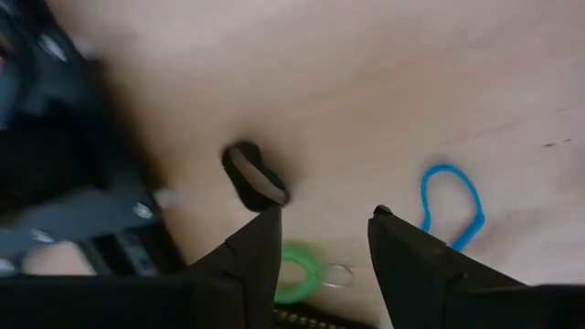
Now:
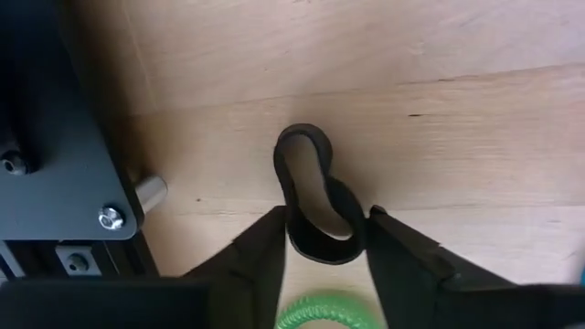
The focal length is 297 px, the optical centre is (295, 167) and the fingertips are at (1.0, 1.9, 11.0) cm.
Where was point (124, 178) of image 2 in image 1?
[147, 187]
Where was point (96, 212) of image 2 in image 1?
[132, 208]
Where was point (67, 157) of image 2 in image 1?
[115, 180]
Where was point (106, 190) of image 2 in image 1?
[136, 195]
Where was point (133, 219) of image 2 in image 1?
[155, 211]
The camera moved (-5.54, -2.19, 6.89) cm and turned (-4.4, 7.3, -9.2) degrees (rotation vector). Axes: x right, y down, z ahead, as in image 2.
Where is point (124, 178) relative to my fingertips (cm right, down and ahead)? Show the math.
In image 1: (147, 187)
Lens distortion: small
Without the rotation = (147, 187) rotated by (4.4, -7.3, 9.2) degrees = (97, 136)
Parallax in y = 136 - 178 = -42 px
Pixels from centre = 136 - 167 = -31 px
Depth = (focal length × move down - pixels from centre × move ahead) / parallax = (297 × (-2.19) - (-31) × 6.89) / (-42) = (-650.43 - (-213.59)) / (-42) = -436.84 / (-42) = 10.4 cm
Right of the camera = (x - centre x) × depth / focal length = (124 - 295) × 10.4 / 297 = -6.0 cm
Down from the camera = (y - centre y) × depth / focal length = (178 - 167) × 10.4 / 297 = 0.4 cm
From the fingertips = (right, down, depth) - fingertips = (-6.0, 0.4, 10.4) - (1.0, 1.9, 11.0) = (-7.0, -1.5, -0.6) cm
If I closed now, would that point be between the fingertips? no
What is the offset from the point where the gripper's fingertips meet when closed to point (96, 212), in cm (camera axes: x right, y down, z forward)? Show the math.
In image 1: (132, 208)
Lens distortion: small
Without the rotation = (132, 208) rotated by (4.4, -7.3, 9.2) degrees = (77, 156)
Parallax in y = 156 - 212 = -56 px
Pixels from centre = 156 - 167 = -11 px
Depth = (focal length × move down - pixels from centre × move ahead) / parallax = (297 × (-2.19) - (-11) × 6.89) / (-56) = (-650.43 - (-75.79)) / (-56) = -574.64 / (-56) = 10.3 cm
Right of the camera = (x - centre x) × depth / focal length = (96 - 295) × 10.3 / 297 = -6.9 cm
Down from the camera = (y - centre y) × depth / focal length = (212 - 167) × 10.3 / 297 = 1.6 cm
From the fingertips = (right, down, depth) - fingertips = (-6.9, 1.6, 10.3) - (1.0, 1.9, 11.0) = (-7.9, -0.3, -0.7) cm
If I closed now, would that point be between the fingertips? no
